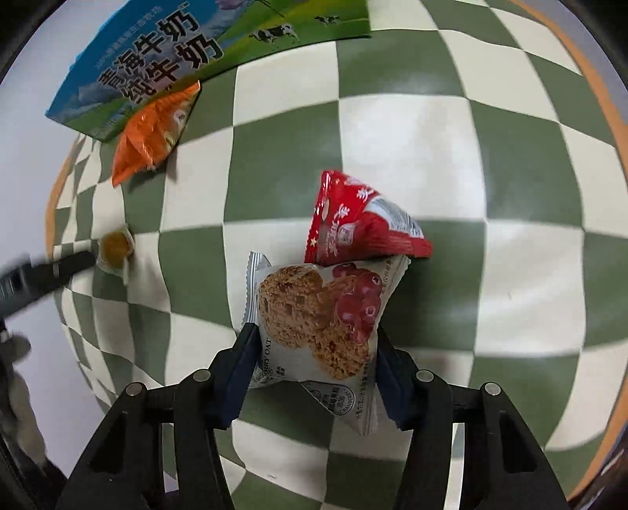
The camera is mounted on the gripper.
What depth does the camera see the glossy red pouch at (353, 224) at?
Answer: 9.9 cm
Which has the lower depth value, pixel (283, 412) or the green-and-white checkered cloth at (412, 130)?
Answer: the green-and-white checkered cloth at (412, 130)
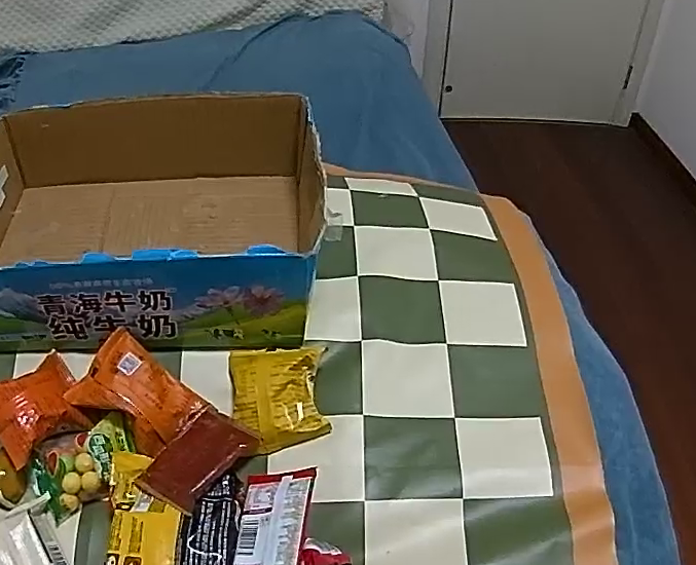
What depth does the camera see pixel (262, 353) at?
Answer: 53.3 cm
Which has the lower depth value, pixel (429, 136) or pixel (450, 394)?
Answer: pixel (450, 394)
